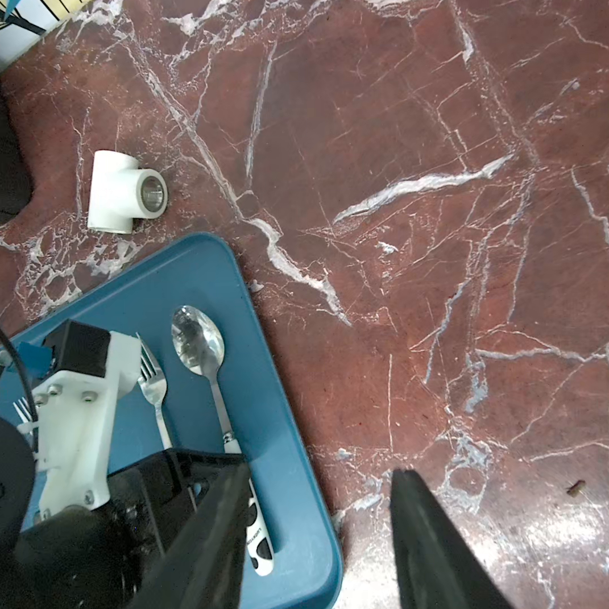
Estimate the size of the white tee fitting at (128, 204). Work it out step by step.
Physical size: about 6.1 cm
Edge pixels: (125, 233), (133, 157)
Size in pixels = sqrt((133 - 125)^2 + (233 - 157)^2) = 76 px
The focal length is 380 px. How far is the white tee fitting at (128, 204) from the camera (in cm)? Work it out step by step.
Distance from the camera = focal length * physical size / size in pixels = 380 * 6.1 / 76 = 30.5 cm
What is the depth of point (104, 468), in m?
0.191
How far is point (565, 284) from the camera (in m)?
0.244
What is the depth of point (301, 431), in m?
0.279
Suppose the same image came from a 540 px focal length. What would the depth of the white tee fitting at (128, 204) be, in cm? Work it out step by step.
Distance from the camera = focal length * physical size / size in pixels = 540 * 6.1 / 76 = 43.3 cm
